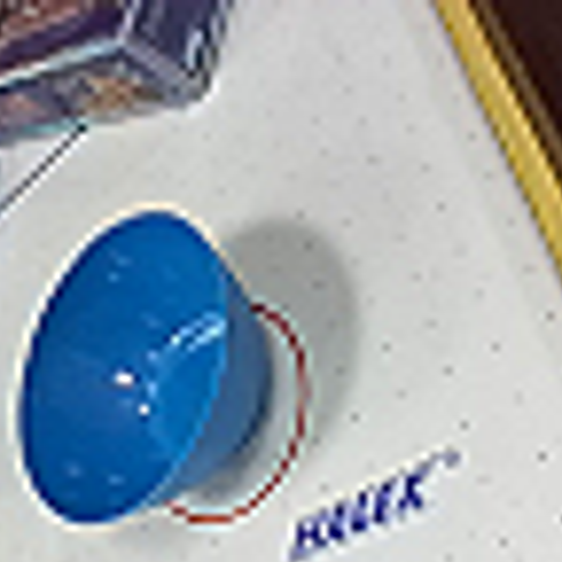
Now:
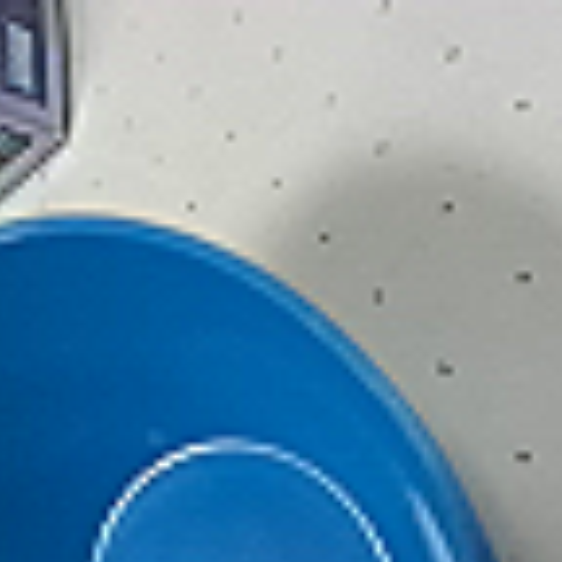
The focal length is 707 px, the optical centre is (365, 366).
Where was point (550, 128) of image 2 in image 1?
[389, 206]
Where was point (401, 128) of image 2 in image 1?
[344, 179]
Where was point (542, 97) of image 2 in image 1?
[392, 193]
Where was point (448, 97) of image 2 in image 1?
[364, 175]
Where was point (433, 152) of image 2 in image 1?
[350, 195]
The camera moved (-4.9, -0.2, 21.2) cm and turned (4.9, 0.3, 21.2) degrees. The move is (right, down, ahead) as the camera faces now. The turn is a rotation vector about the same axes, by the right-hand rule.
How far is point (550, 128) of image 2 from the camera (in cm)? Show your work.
Same point in image 1: (389, 206)
Lens distortion: small
With the camera's turn undone = (389, 206) rotated by (-4.9, -0.3, -21.2) degrees = (337, 270)
Parallax in x = 337 − 550 = -213 px
Pixels from centre = 337 − 365 = -28 px
Depth = (focal length × move right − pixels from centre × move ahead) ÷ parallax = (707 × (-4.9) − (-28) × 21.2) ÷ (-213) = (-3464.3 − (-593.6)) ÷ (-213) = -2870.7 ÷ (-213) = 13.5 cm
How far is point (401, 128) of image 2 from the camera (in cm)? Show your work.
Same point in image 1: (344, 179)
Lens distortion: small
With the camera's turn undone = (344, 179) rotated by (-4.9, -0.3, -21.2) degrees = (287, 261)
Parallax in y = 261 − 128 = 133 px
Pixels from centre = 261 − 366 = -105 px
Depth = (focal length × move down − pixels from centre × move ahead) ÷ parallax = (707 × (-0.2) − (-105) × 21.2) ÷ 133 = (-141.4 − (-2226)) ÷ 133 = 2084.6 ÷ 133 = 15.7 cm
